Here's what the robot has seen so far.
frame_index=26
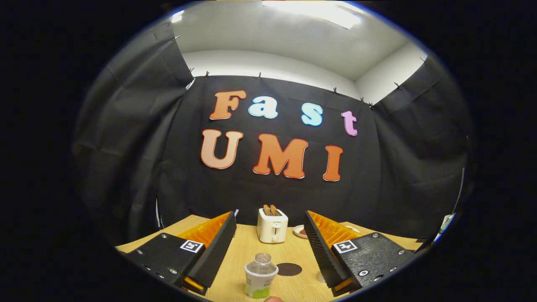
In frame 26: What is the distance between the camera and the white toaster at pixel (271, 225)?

approx. 49.2cm

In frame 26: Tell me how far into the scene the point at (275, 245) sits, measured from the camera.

approx. 46.7cm

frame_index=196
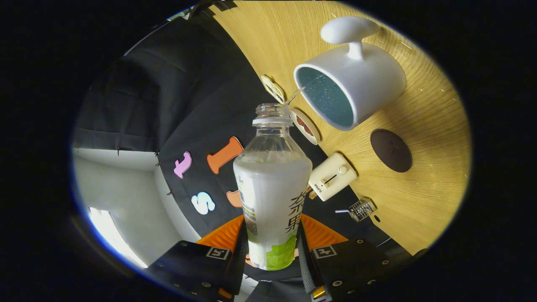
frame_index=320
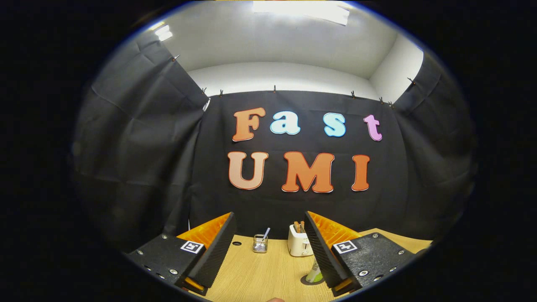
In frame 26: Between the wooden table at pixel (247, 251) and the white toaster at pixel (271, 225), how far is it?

approx. 16.5cm

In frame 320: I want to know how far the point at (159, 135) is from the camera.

approx. 63.3cm

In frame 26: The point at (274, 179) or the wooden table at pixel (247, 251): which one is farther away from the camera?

the point at (274, 179)

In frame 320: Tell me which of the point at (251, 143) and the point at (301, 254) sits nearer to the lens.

the point at (301, 254)

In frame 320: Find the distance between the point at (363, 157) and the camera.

approx. 86.8cm

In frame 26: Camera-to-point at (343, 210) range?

approx. 87.5cm

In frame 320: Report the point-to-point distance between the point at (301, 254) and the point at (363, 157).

approx. 84.5cm

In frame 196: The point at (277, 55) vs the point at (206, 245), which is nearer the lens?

the point at (206, 245)

